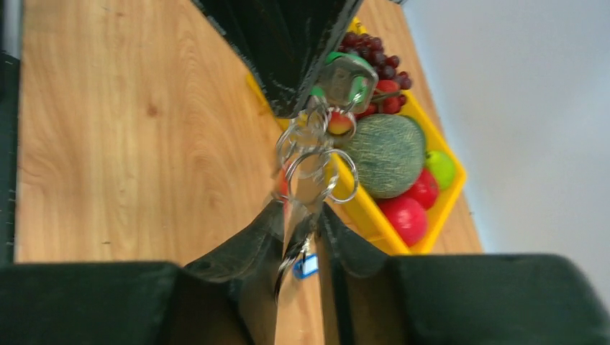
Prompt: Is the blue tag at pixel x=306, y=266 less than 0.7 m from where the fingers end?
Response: yep

